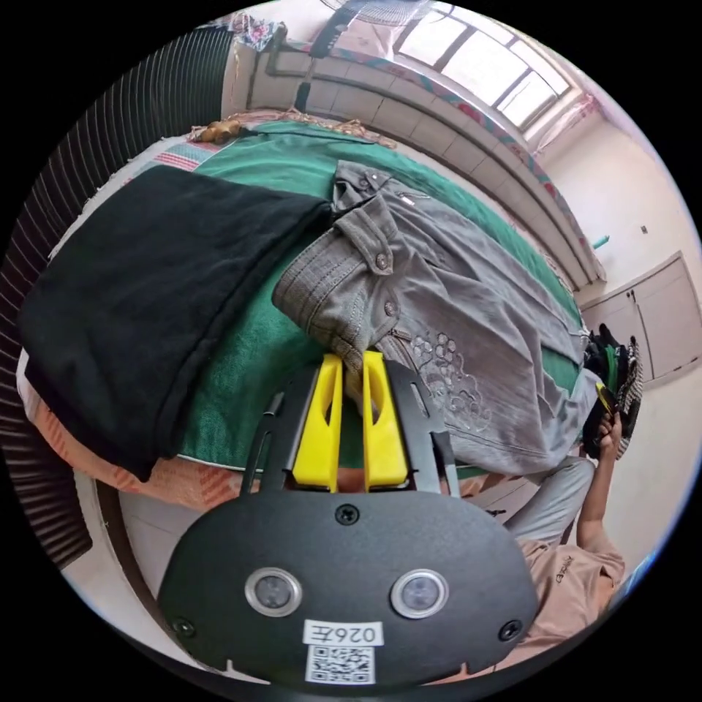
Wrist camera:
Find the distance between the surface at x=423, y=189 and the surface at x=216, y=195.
Roughly 25.3 in
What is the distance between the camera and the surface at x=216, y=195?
Roughly 10.4 in
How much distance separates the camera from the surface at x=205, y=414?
Roughly 8.4 in
